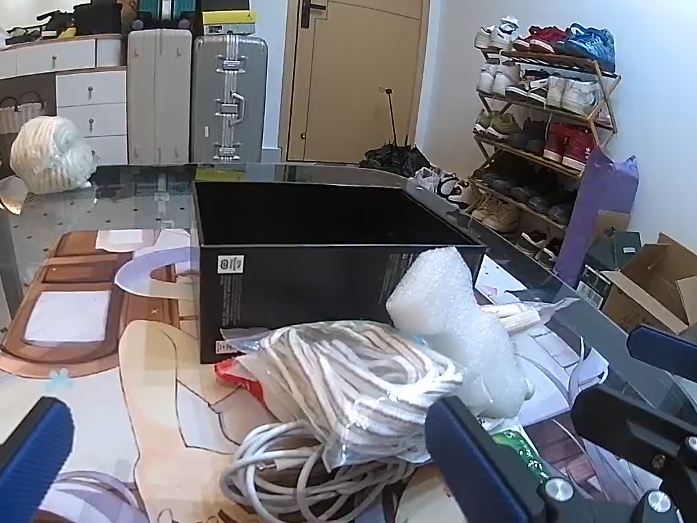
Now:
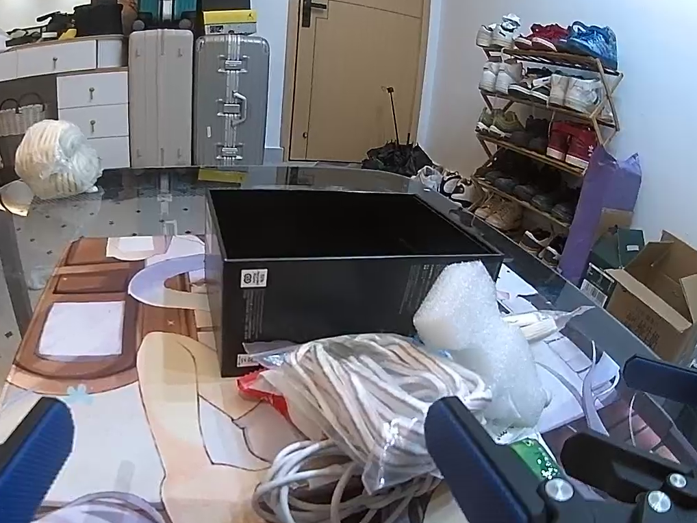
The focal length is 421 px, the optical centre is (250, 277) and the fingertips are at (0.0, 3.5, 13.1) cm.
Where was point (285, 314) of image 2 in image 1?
[266, 303]
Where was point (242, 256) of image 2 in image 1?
[219, 242]
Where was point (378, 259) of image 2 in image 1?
[356, 247]
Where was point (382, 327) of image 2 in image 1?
[361, 316]
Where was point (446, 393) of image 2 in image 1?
[415, 375]
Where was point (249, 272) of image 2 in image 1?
[226, 258]
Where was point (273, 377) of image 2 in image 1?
[248, 361]
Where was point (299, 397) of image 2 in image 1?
[271, 380]
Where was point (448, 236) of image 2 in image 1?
[432, 228]
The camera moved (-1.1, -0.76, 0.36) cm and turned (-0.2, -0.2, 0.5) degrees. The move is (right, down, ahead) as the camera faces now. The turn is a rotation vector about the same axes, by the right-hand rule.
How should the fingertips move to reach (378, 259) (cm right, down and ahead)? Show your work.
Match in image 1: (356, 247)
Lens distortion: too large to triangulate
Estimated depth ≈ 21.8 cm
Right of the camera ≈ 6.9 cm
Down from the camera ≈ -1.0 cm
From the fingertips = (right, down, depth) − fingertips = (6.9, -1.0, 21.8) − (0.0, 3.5, 13.1) = (6.9, -4.5, 8.7) cm
Between the fingers? no
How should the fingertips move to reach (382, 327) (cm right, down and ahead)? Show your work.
Match in image 1: (361, 316)
Lens distortion: too large to triangulate
Estimated depth ≈ 24.2 cm
Right of the camera ≈ 7.9 cm
Down from the camera ≈ 3.0 cm
From the fingertips = (right, down, depth) − fingertips = (7.9, 3.0, 24.2) − (0.0, 3.5, 13.1) = (7.9, -0.5, 11.1) cm
Between the fingers? no
